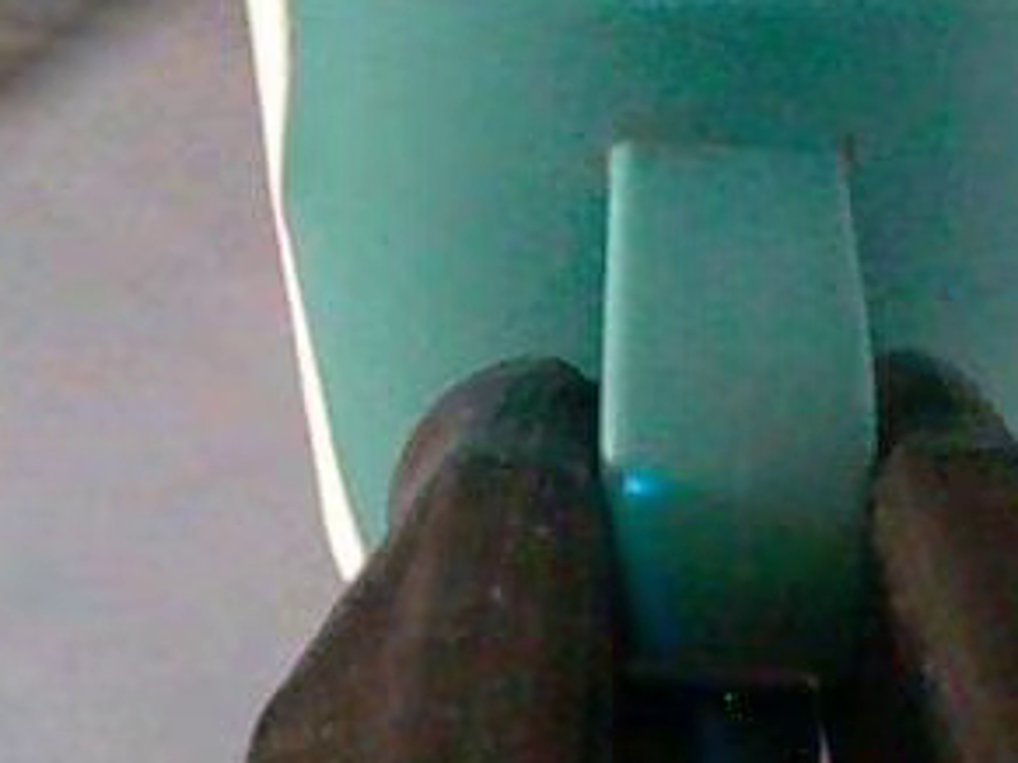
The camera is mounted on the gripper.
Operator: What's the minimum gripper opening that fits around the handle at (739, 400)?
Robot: My estimate is 1.4 centimeters.
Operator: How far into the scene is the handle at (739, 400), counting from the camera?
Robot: It's about 7.5 centimeters away.
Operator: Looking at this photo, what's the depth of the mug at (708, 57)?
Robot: That's 8.8 centimeters.
